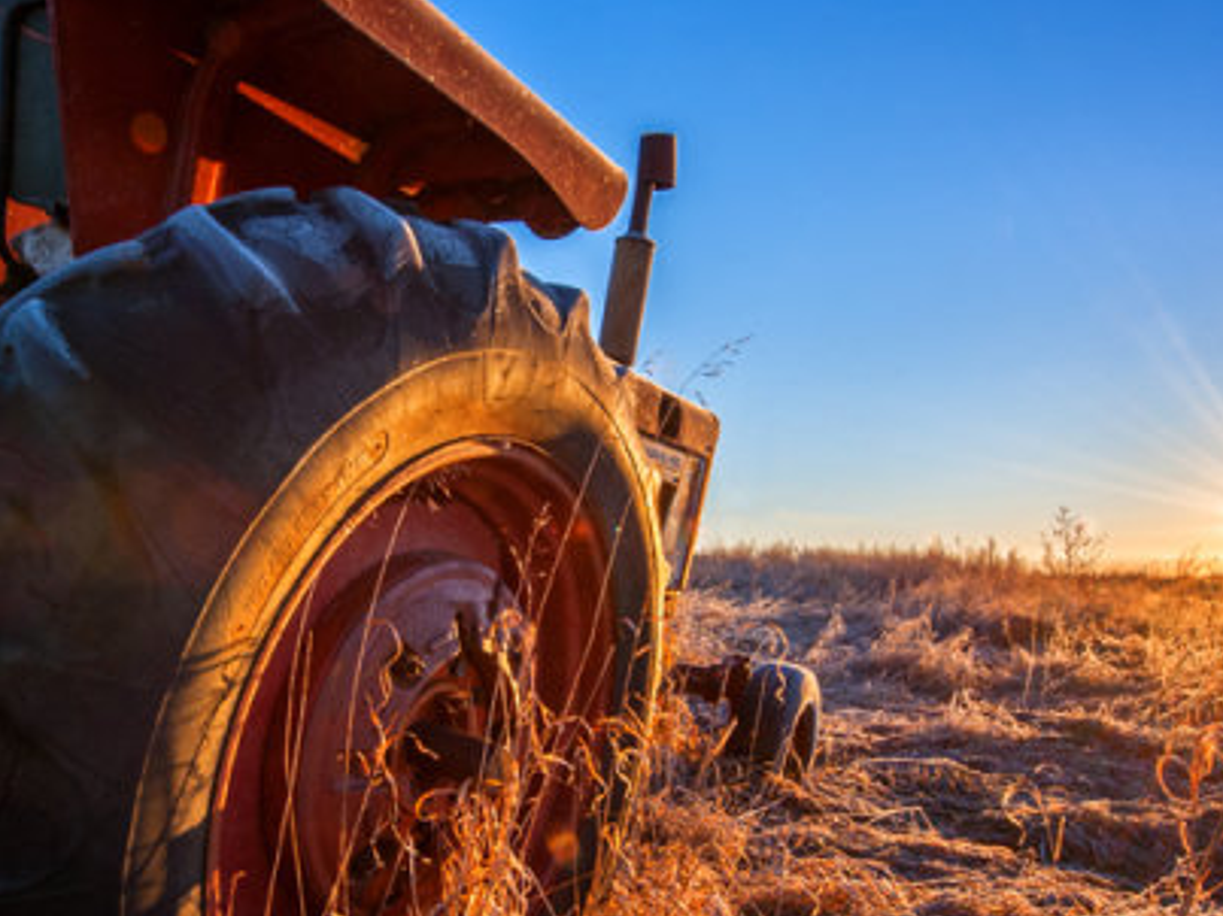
Q: The tractor rear tire at (192, 674) or the wheel rim at (408, 729): which one is farther away from the camera?
A: Of the tractor rear tire at (192, 674) and the wheel rim at (408, 729), the one with the larger depth is the wheel rim.
Q: Depth reading at the exhaust pipe at (635, 250) in m?
A: Looking through the camera, the exhaust pipe at (635, 250) is about 3.28 m away.
